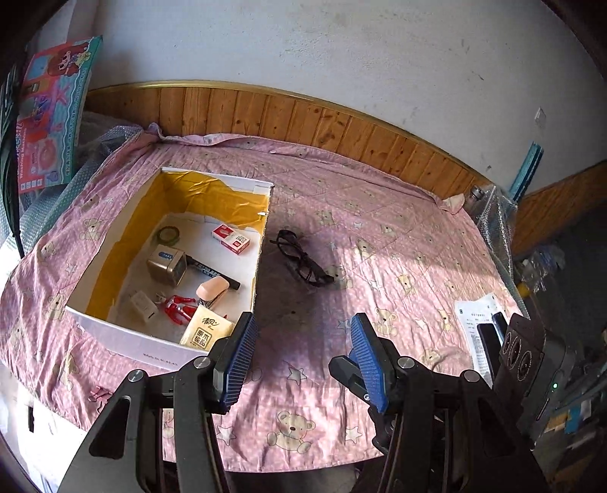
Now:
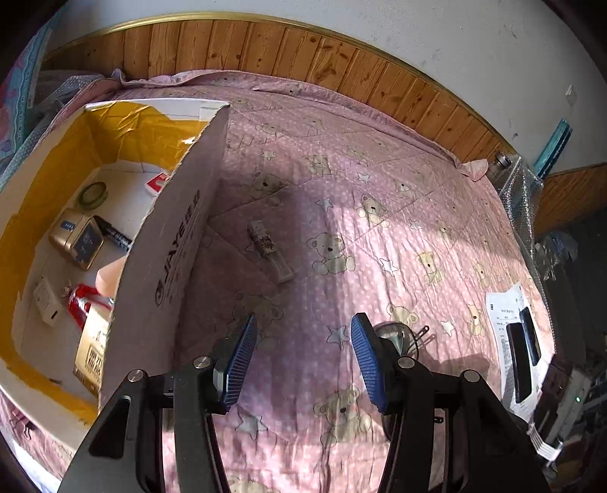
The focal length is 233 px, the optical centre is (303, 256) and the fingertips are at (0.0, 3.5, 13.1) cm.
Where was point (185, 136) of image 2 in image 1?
[242, 202]
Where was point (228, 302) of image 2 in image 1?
[279, 306]
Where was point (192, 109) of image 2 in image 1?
[249, 185]
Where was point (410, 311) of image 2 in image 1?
[391, 312]
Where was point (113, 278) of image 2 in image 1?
[212, 290]
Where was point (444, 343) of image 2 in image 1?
[418, 334]
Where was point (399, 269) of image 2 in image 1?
[383, 286]
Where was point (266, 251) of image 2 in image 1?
[298, 277]
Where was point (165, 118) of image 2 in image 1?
[229, 188]
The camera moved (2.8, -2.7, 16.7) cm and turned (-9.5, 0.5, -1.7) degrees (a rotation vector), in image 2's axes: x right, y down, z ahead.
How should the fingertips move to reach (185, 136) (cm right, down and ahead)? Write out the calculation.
Same point in image 1: (242, 202)
Lens distortion: too large to triangulate
Depth by eye ~ 22.7 cm
Right of the camera ~ -14.2 cm
Down from the camera ~ -14.4 cm
From the fingertips = (right, down, depth) - fingertips = (-14.2, -14.4, 22.7) - (0.0, 3.5, 13.1) = (-14.2, -17.9, 9.6) cm
Between the fingers? no
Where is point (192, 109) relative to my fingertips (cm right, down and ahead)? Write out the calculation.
Same point in image 1: (249, 185)
Lens distortion: too large to triangulate
Depth by eye ~ 20.0 cm
Right of the camera ~ -12.3 cm
Down from the camera ~ -16.4 cm
From the fingertips = (right, down, depth) - fingertips = (-12.3, -16.4, 20.0) - (0.0, 3.5, 13.1) = (-12.3, -19.9, 6.9) cm
Between the fingers? no
